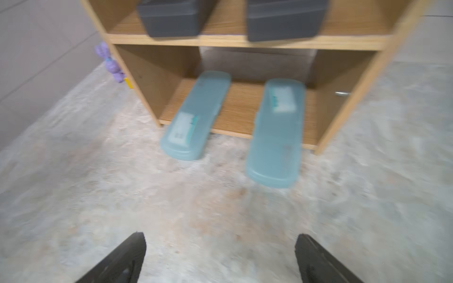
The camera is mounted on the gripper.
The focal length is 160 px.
Fingertips to the teal case at (x=272, y=166), what's the distance? Tell me briefly.
Answer:
The straight-line distance between the gripper tips and the teal case at (x=272, y=166) is 0.160 m.
